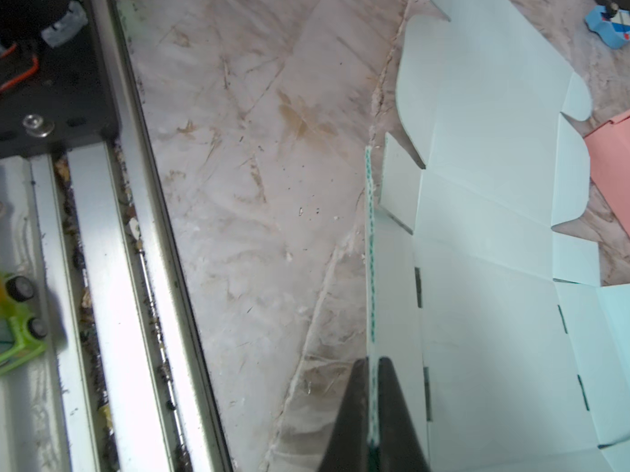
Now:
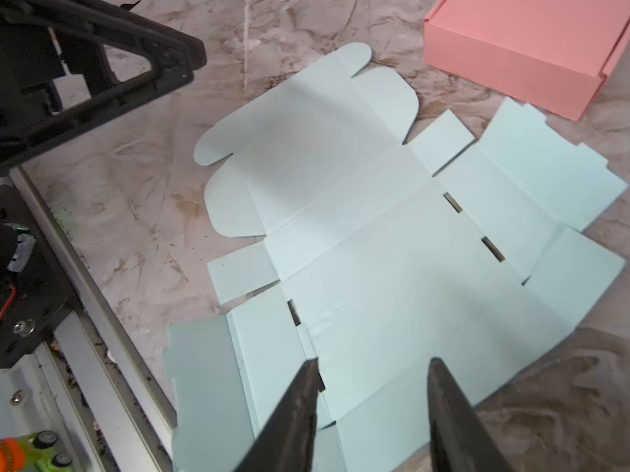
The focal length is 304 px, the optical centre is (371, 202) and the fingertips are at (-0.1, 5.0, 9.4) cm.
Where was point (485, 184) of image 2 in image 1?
[594, 331]
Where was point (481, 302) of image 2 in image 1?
[560, 447]
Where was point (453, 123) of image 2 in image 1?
[593, 255]
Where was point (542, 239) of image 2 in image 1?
[629, 425]
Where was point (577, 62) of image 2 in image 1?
out of view
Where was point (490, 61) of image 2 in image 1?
out of view
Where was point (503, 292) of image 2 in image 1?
[581, 444]
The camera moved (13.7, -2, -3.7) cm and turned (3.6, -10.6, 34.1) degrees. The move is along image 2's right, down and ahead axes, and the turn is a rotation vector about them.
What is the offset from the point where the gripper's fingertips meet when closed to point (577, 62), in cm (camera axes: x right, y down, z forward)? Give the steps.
In image 1: out of view, so can't triangulate
Estimated depth ≈ 22.5 cm
Right of the camera ≈ 15.3 cm
Down from the camera ≈ -9.7 cm
Offset = (right, down, depth) − fingertips = (15.3, -9.7, 22.5) − (-0.1, 5.0, 9.4) = (15.4, -14.7, 13.1) cm
Would the fingertips close on that exact spot? no
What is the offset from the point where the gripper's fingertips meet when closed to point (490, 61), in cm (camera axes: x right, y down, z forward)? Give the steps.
In image 1: out of view, so can't triangulate
Estimated depth ≈ 25.9 cm
Right of the camera ≈ 10.2 cm
Down from the camera ≈ -11.3 cm
Offset = (right, down, depth) − fingertips = (10.2, -11.3, 25.9) − (-0.1, 5.0, 9.4) = (10.3, -16.3, 16.5) cm
Would the fingertips close on that exact spot? no
